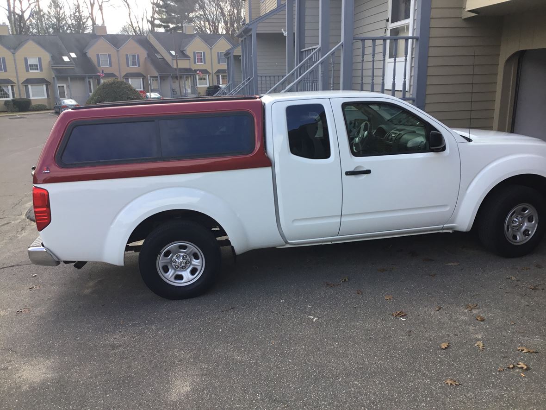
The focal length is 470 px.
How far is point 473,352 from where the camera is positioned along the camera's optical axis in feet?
11.8

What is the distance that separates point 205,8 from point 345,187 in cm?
6228

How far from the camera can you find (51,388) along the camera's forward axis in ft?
11.1

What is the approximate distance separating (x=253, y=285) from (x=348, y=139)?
182cm

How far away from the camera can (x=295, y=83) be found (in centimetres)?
859

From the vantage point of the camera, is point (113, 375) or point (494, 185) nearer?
point (113, 375)

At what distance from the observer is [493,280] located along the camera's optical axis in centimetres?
477

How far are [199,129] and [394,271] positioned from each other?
258cm

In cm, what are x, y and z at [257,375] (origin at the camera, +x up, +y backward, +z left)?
(-125, -344, 12)

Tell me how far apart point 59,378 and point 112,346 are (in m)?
0.49

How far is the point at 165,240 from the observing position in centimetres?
446

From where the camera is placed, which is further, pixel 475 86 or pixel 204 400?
pixel 475 86

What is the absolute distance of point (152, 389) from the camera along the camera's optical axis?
334cm

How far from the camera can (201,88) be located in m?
60.7

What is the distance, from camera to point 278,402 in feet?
10.3

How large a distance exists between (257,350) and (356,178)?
1965 millimetres

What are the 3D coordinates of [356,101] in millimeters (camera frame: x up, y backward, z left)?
(1067, -4820, -860)

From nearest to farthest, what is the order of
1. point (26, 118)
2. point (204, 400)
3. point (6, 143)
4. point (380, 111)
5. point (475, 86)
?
point (204, 400) < point (380, 111) < point (475, 86) < point (6, 143) < point (26, 118)

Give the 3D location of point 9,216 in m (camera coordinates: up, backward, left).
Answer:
(-0.20, -8.33, 4.68)

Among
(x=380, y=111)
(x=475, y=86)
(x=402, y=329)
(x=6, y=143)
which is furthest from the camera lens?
(x=6, y=143)

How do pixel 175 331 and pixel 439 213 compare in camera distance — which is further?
pixel 439 213

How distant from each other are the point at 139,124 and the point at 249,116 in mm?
1041

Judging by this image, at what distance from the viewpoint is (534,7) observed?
7.31 m
